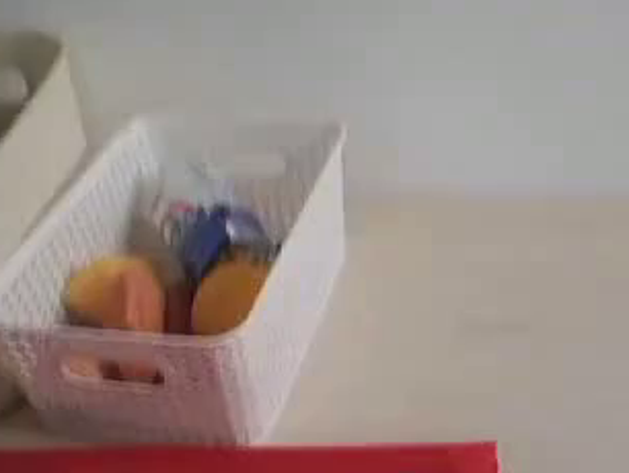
**Can you tell how much farther the camera is from point <541, 62> than from point <436, 410>? Report lengths in cm.**
approx. 9.0 centimetres

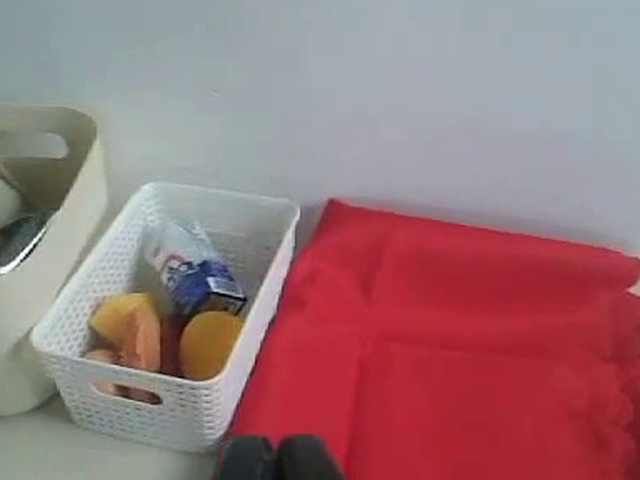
**Can you tell how much farther the camera is from point <375, 309> than from point <605, 479>? Report lengths in cm.**
approx. 11.0 centimetres

